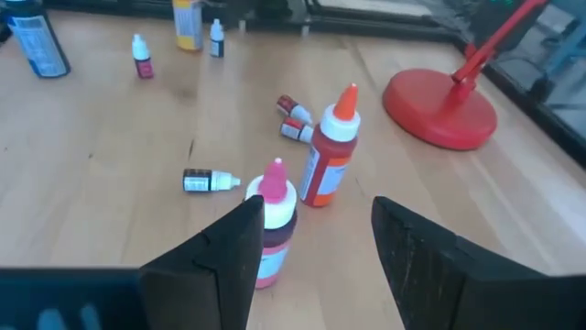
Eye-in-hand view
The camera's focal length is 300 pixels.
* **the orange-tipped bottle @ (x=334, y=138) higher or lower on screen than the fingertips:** Higher.
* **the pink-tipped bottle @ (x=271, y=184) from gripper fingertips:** 45mm.
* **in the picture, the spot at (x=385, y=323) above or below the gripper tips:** Below.
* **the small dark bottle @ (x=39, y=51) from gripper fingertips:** 366mm.
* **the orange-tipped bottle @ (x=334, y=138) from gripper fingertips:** 116mm.
